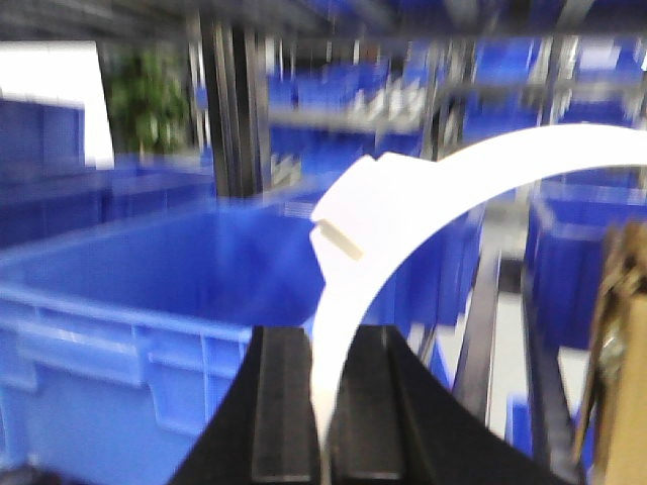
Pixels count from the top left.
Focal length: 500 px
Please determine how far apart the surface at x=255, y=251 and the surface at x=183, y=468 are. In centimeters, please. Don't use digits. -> Sixty-nine centimetres
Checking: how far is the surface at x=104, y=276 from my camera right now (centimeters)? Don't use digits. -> Fifty-five centimetres
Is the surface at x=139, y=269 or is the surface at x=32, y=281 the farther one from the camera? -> The surface at x=139, y=269
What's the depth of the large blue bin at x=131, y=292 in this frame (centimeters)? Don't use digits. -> Sixty centimetres
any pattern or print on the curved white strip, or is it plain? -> It looks plain white, with no visible pattern or print.
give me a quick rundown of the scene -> A large open blue bin sits on the left, with racks holding more blue bins behind it. A bright white curved strip sweeps in from the right down to a dark gripper-like part at the bottom. There's some green foliage at upper left and a tan, cardboard-like object at the right edge.
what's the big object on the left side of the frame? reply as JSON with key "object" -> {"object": "blue plastic bin"}
